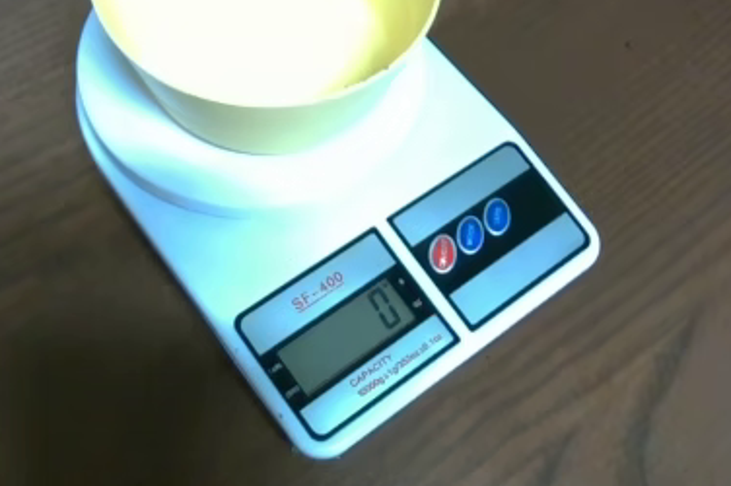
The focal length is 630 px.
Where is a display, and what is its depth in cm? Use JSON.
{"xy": [372, 317], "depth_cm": 23.9}
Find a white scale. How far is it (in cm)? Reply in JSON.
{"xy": [362, 253], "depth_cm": 24.4}
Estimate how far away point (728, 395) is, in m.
0.254
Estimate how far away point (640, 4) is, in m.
0.324
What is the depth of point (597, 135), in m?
0.294
